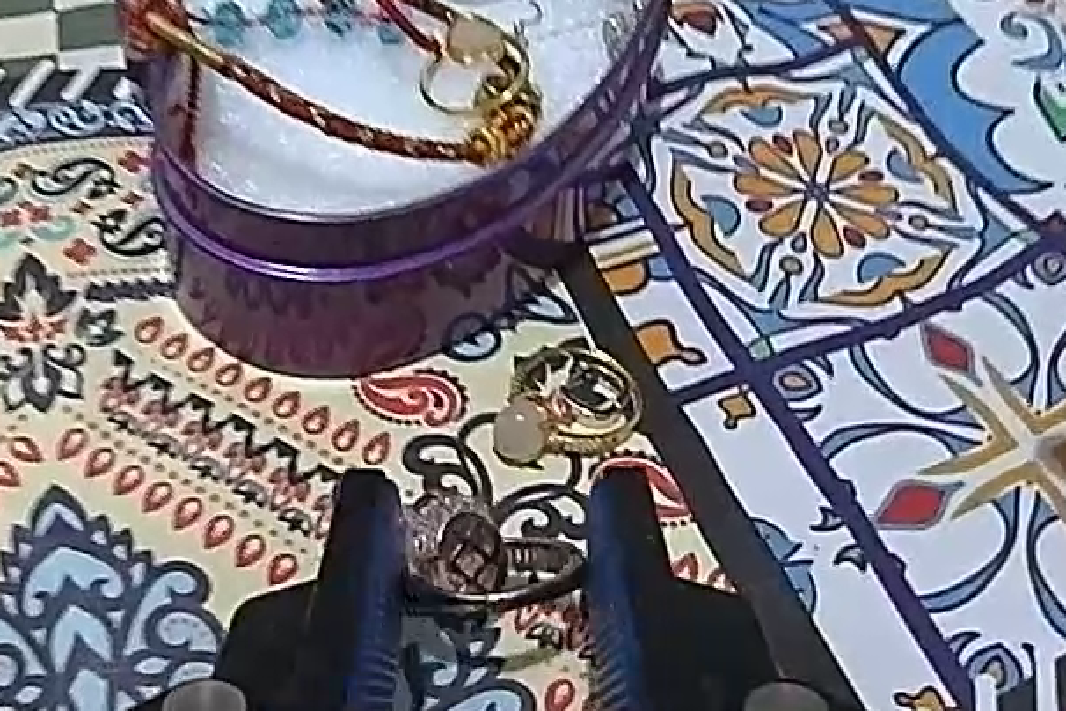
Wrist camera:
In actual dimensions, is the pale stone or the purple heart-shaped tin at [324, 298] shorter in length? The pale stone.
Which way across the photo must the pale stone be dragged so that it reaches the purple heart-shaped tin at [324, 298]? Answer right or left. Left.
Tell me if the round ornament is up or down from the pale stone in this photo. Down.
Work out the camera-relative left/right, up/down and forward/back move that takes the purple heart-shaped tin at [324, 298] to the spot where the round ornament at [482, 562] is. 22 millimeters right, 36 millimeters down and 6 millimeters back.
